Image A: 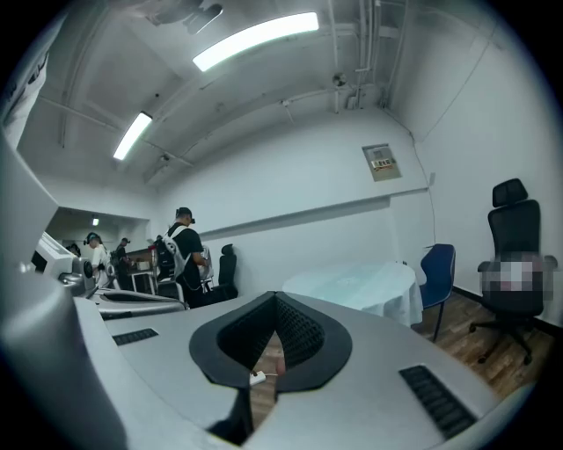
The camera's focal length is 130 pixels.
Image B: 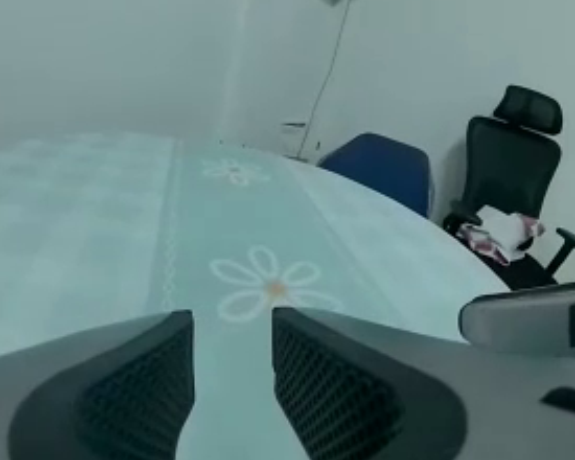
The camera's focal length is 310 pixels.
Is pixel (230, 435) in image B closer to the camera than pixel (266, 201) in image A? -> yes
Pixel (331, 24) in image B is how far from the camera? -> 5.3ft
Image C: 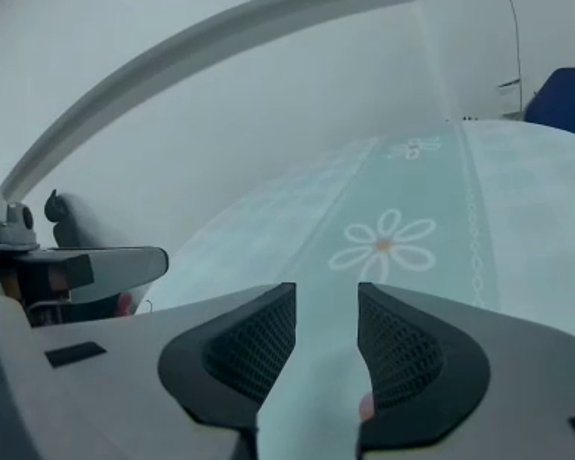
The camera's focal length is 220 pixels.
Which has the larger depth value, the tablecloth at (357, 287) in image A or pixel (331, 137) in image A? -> pixel (331, 137) in image A
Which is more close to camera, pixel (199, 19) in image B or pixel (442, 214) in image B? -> pixel (199, 19) in image B
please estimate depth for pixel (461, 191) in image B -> 5.5ft
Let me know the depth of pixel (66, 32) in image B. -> 2.1ft
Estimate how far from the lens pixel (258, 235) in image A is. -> 6.7ft
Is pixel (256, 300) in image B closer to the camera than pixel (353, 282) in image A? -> yes
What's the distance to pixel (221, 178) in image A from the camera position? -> 7.2ft
